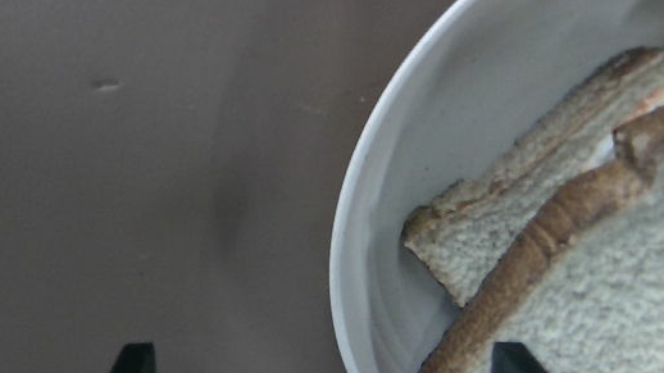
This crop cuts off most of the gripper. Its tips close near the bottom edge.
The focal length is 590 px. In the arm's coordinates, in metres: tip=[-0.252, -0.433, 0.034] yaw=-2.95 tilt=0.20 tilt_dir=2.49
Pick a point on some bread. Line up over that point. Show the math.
Bread: at (458, 233)
Where the gripper would land: (295, 294)
Error right in the picture: about 0.046 m
Error up in the picture: about 0.026 m
Picture right, in the arm's axes = (cos(yaw), sin(yaw)) = (cos(-2.95), sin(-2.95)) = (-0.982, -0.190)
Picture up, in the arm's axes = (-sin(yaw), cos(yaw)) = (0.190, -0.982)
Move = error right * picture right + error up * picture up = 0.046 * (-0.982, -0.190) + 0.026 * (0.190, -0.982) = (-0.040, -0.034) m
New position = tip + move = (-0.252, -0.433) + (-0.040, -0.034) = (-0.292, -0.467) m
Distance to move = sqrt((-0.040)^2 + (-0.034)^2) = 0.052 m
Already lined up (within 0.02 m)? 0.052 >= 0.02, so no
